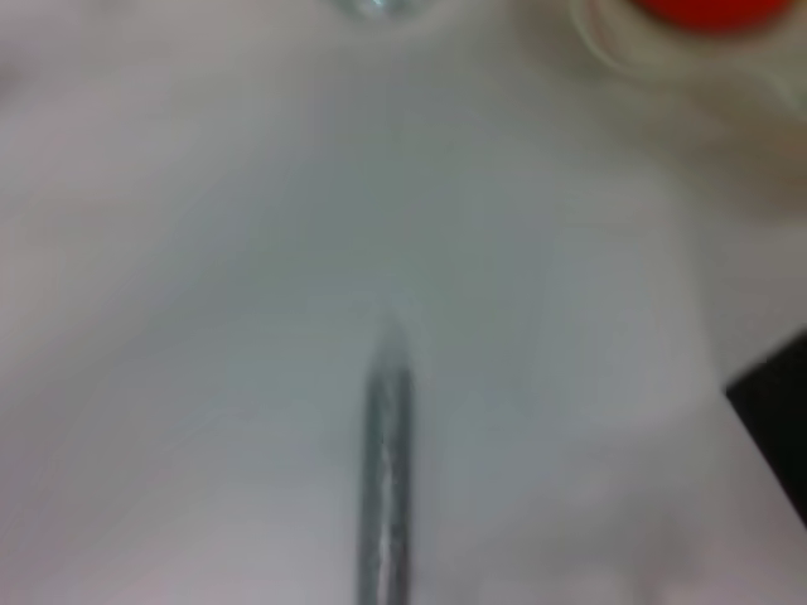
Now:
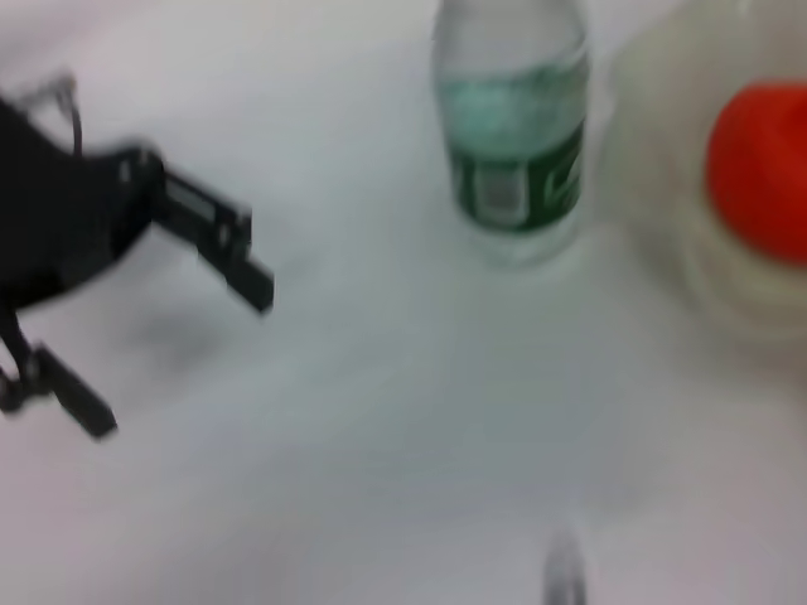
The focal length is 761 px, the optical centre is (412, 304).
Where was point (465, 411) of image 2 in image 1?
[305, 188]
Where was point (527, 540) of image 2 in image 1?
[368, 331]
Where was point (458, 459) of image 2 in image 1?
[292, 241]
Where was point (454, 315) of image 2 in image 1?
[298, 78]
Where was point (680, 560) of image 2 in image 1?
[541, 351]
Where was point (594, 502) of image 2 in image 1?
[449, 290]
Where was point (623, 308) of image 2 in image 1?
[501, 77]
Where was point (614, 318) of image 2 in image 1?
[490, 88]
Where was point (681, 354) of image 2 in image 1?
[562, 130]
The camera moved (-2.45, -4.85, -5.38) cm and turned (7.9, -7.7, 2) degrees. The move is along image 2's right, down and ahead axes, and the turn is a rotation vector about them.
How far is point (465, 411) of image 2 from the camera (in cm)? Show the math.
In image 1: (305, 188)
Lens distortion: small
Without the rotation = (305, 188) rotated by (-7.9, 7.7, -2) degrees = (407, 297)
Parallax in y = 297 - 411 = -114 px
Pixels from centre = 297 - 304 = -7 px
Depth = (focal length · move down - pixels from centre · move ahead) / parallax = (761 · (-4.85) - (-7) · (-5.38)) / (-114) = (-3690.85 - 37.66) / (-114) = -3728.51 / (-114) = 32.7 cm
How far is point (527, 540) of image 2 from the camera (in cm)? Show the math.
In image 1: (368, 331)
Lens distortion: small
Without the rotation = (368, 331) rotated by (-7.9, 7.7, -2) degrees = (474, 437)
Parallax in y = 437 - 540 = -103 px
Pixels from centre = 437 - 304 = 133 px
Depth = (focal length · move down - pixels from centre · move ahead) / parallax = (761 · (-4.85) - 133 · (-5.38)) / (-103) = (-3690.85 - (-715.54)) / (-103) = -2975.31 / (-103) = 28.9 cm
